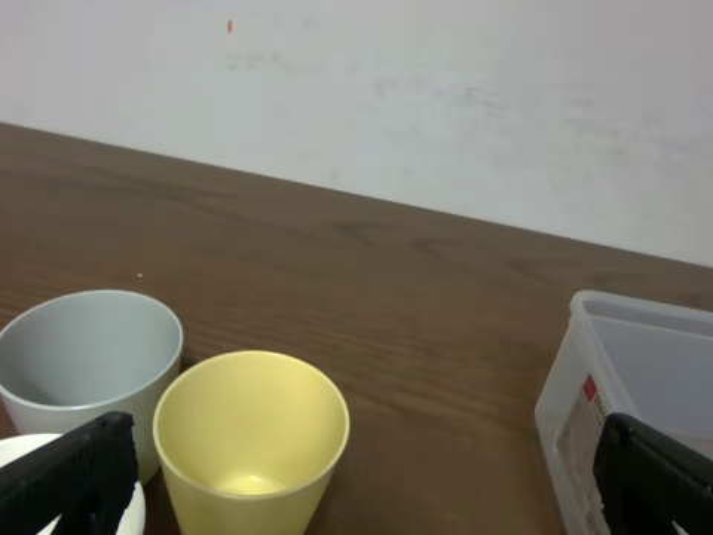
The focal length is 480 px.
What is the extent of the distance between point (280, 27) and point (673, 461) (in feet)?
1.805

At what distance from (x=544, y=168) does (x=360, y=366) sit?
14.29 inches

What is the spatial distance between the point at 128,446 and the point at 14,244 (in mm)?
391

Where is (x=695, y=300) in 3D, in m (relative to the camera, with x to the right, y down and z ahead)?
(0.377, 0.037, 0.529)

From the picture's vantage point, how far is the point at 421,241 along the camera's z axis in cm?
53.3

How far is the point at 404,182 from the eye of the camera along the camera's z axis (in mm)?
594

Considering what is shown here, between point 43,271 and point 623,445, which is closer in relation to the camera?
point 623,445

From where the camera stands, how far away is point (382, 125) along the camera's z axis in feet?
1.843

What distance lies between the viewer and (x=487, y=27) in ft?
1.640

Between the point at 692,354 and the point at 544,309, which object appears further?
the point at 544,309

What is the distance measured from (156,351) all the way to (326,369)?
0.412ft

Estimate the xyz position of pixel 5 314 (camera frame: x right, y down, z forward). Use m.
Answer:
(-0.242, 0.032, 0.331)

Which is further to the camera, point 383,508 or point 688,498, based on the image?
point 383,508

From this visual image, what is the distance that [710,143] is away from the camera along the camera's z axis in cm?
53.7

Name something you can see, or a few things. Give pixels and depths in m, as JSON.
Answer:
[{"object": "yellow cup", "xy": [254, 437], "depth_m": 0.244}]

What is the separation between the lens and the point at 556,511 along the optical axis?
27.7 centimetres

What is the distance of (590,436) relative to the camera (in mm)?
248

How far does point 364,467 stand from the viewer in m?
0.280
